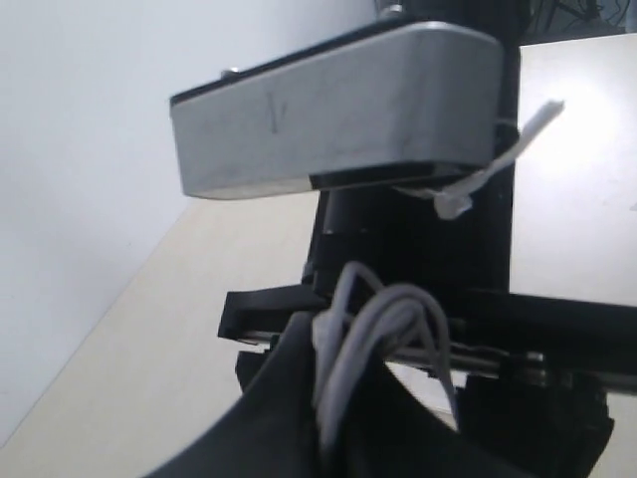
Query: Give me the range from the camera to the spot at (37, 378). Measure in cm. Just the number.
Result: 65.3
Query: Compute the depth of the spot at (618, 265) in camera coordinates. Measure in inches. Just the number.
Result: 20.0
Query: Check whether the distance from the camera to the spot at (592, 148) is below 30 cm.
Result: No
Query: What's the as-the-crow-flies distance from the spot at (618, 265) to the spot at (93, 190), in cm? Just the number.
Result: 66.1
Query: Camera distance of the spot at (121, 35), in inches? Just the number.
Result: 28.3
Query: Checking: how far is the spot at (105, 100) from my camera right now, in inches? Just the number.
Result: 27.7
